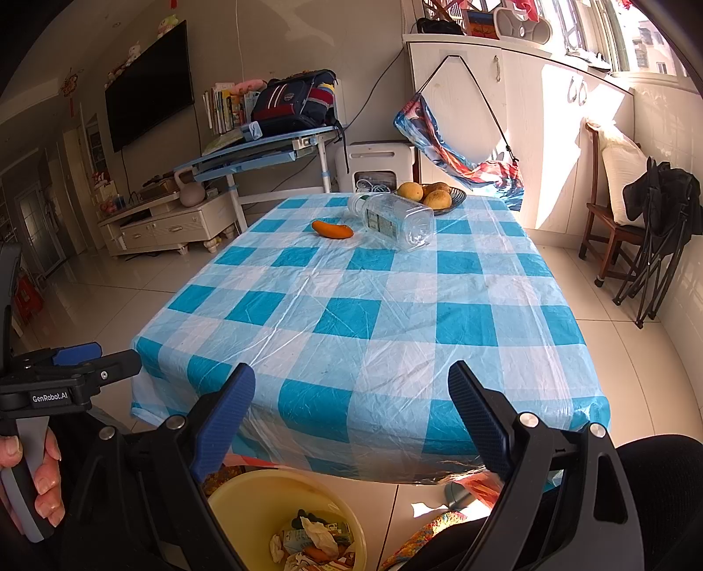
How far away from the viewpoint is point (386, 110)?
1137 mm

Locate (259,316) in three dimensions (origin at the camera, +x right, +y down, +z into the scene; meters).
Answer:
(-0.097, 0.023, 0.274)

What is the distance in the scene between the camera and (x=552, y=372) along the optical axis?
0.163 m

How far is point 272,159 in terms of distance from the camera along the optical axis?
3.192ft

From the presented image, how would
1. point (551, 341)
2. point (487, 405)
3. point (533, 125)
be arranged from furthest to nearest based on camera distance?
point (533, 125) > point (551, 341) > point (487, 405)

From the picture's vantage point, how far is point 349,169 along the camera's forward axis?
3.783 ft

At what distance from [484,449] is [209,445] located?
0.289ft

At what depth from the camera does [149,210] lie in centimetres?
155.6

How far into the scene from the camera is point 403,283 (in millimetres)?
292

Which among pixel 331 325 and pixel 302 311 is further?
pixel 302 311

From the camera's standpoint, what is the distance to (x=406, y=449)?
173 millimetres

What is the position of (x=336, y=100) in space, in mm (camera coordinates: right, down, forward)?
(-78, -978, 1110)

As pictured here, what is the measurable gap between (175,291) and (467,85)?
170.1 cm

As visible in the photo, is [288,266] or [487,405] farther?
[288,266]

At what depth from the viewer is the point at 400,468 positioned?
0.648 feet

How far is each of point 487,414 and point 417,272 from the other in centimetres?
24.5

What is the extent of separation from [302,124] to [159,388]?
0.997 meters

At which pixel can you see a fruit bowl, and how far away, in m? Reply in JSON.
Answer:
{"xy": [456, 197], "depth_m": 0.450}
